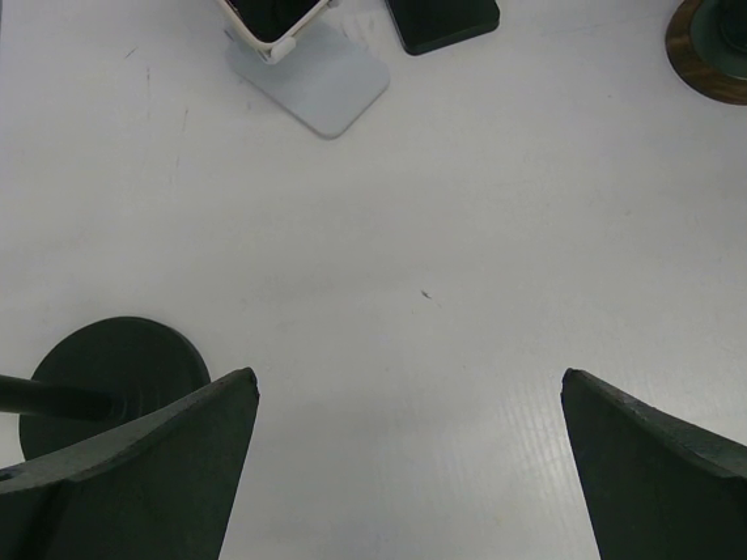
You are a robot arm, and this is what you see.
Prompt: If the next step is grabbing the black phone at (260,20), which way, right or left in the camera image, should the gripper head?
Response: Left.

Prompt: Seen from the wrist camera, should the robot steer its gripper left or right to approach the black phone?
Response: Left.

